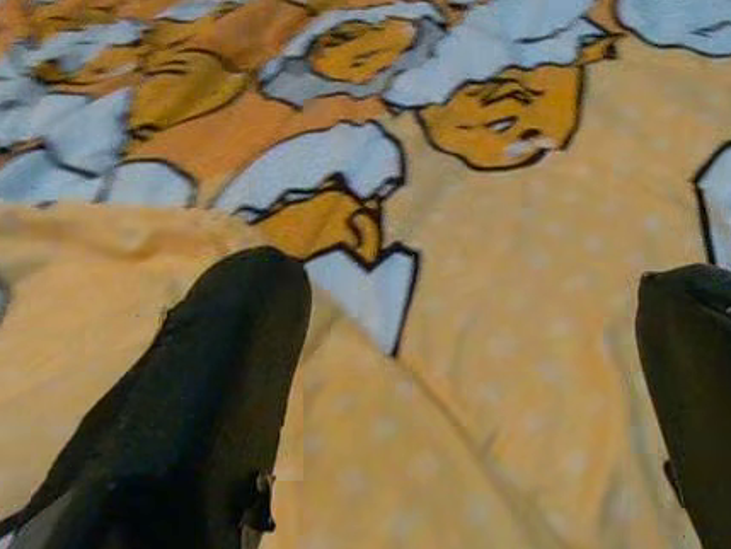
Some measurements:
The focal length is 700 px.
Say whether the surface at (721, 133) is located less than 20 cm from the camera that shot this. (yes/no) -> no
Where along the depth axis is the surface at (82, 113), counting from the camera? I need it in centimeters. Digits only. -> 61.0
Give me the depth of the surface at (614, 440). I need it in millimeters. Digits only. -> 284
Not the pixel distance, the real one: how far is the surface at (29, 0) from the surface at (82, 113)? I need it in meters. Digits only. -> 0.556
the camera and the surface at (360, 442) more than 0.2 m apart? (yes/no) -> yes
